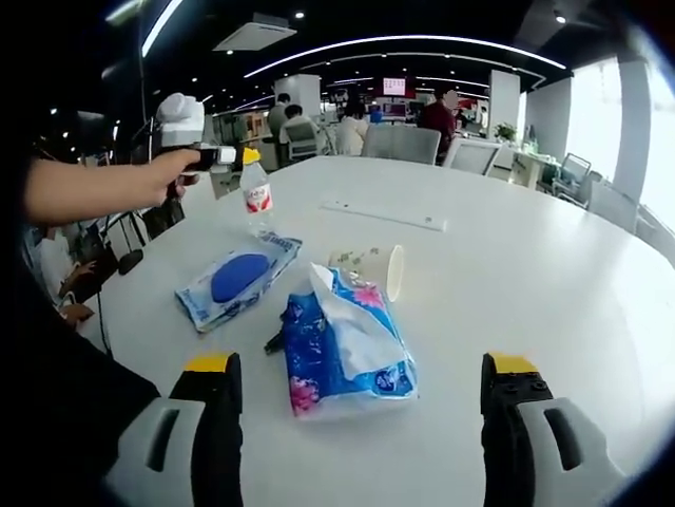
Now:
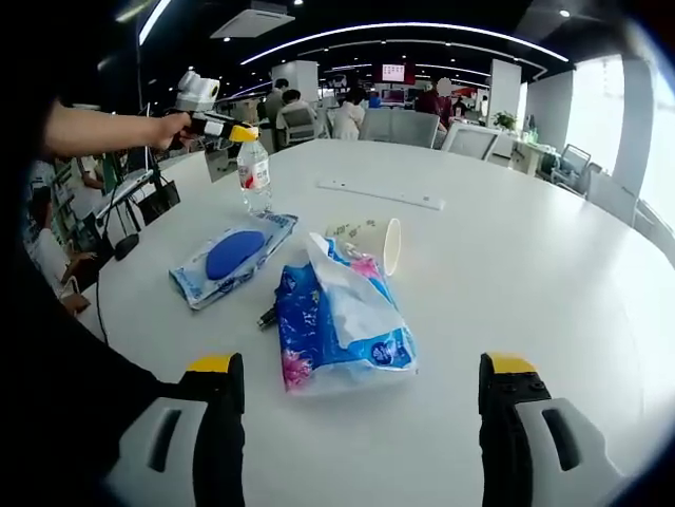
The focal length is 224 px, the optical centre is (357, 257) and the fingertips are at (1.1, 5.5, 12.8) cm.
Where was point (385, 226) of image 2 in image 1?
[388, 254]
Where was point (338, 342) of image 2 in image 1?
[343, 374]
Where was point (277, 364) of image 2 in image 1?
[285, 390]
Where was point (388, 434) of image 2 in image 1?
[392, 455]
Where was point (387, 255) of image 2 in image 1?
[390, 283]
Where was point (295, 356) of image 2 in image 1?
[302, 382]
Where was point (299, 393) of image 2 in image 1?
[306, 418]
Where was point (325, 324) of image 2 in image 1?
[331, 356]
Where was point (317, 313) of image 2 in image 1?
[323, 343]
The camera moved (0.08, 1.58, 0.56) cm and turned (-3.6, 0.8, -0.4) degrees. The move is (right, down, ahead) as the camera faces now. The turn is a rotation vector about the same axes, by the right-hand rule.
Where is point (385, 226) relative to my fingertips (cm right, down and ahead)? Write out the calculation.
In image 1: (388, 254)
Lens distortion: small
Corrected for the turn = (388, 254) rotated by (3.6, -0.8, 0.4) degrees = (385, 240)
Parallax in y = 240 - 226 = 14 px
Pixels from centre = 240 - 257 = -17 px
Depth = (focal length × move down - pixels from centre × move ahead) / parallax = (224 × 1.58 - (-17) × 0.56) / 14 = (353.92 - (-9.52)) / 14 = 363.44 / 14 = 26.0 cm
Right of the camera ≈ 3.4 cm
Down from the camera ≈ -3.7 cm
From the fingertips = (right, down, depth) - fingertips = (3.4, -3.7, 26.0) - (1.1, 5.5, 12.8) = (2.3, -9.2, 13.2) cm
Is that point where the fingertips would close? no
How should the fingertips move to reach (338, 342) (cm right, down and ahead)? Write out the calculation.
In image 1: (343, 374)
Lens distortion: too large to triangulate
Depth ≈ 13.4 cm
Right of the camera ≈ -1.2 cm
Down from the camera ≈ 5.4 cm
From the fingertips = (right, down, depth) - fingertips = (-1.2, 5.4, 13.4) - (1.1, 5.5, 12.8) = (-2.3, -0.1, 0.6) cm
Is that point where the fingertips would close? maybe
